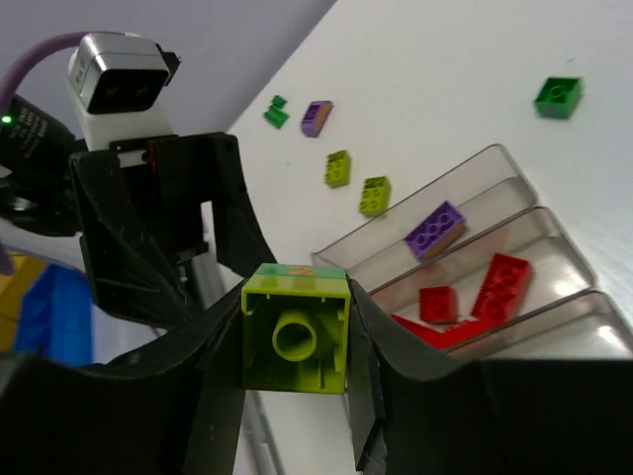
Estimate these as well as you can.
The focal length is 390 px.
Taking depth into account, the spot at (277, 383) and the spot at (396, 355) are 0.050 m apart.
Looking through the camera, the spot at (129, 455) is about 0.053 m away.
From the camera's viewpoint, the farther of the spot at (396, 355) and the spot at (250, 119) is the spot at (250, 119).
Judging by eye, the spot at (255, 49) is 0.797 m from the camera.
